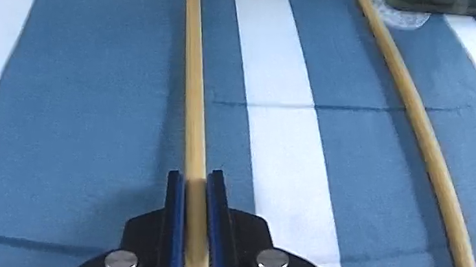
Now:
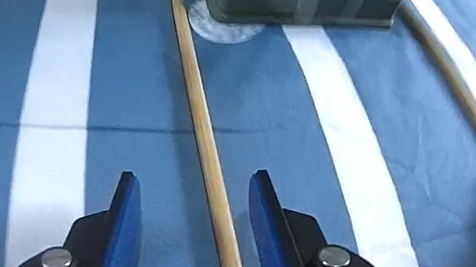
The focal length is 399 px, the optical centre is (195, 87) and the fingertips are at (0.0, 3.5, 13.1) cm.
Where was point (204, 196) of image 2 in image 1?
[424, 168]
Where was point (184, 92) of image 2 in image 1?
[388, 73]
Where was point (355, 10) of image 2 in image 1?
out of view
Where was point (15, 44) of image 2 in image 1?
[215, 22]
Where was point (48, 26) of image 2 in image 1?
[243, 7]
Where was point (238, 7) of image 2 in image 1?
out of view
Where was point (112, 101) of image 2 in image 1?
[329, 81]
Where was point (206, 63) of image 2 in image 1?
[398, 47]
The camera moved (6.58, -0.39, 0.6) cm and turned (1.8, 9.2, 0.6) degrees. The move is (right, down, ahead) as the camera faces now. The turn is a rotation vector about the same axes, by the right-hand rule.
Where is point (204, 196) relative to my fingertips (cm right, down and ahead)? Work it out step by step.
Match in image 1: (424, 168)
Lens distortion: too large to triangulate
Depth by eye ≈ 14.4 cm
Right of the camera ≈ 0.3 cm
Down from the camera ≈ 4.1 cm
Offset = (right, down, depth) − fingertips = (0.3, 4.1, 14.4) − (0.0, 3.5, 13.1) = (0.3, 0.6, 1.3) cm
Would closing now pinch that exact spot? maybe
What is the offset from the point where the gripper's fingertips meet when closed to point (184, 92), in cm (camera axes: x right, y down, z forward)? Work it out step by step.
Match in image 1: (388, 73)
Lens distortion: too large to triangulate
Depth by eye ≈ 17.6 cm
Right of the camera = (x − centre x) × depth ÷ focal length = (184 − 195) × 17.6 ÷ 399 = -0.5 cm
Down from the camera = (y − centre y) × depth ÷ focal length = (92 − 87) × 17.6 ÷ 399 = 0.2 cm
Offset = (right, down, depth) − fingertips = (-0.5, 0.2, 17.6) − (0.0, 3.5, 13.1) = (-0.5, -3.3, 4.5) cm
Would closing now pinch that exact spot? no
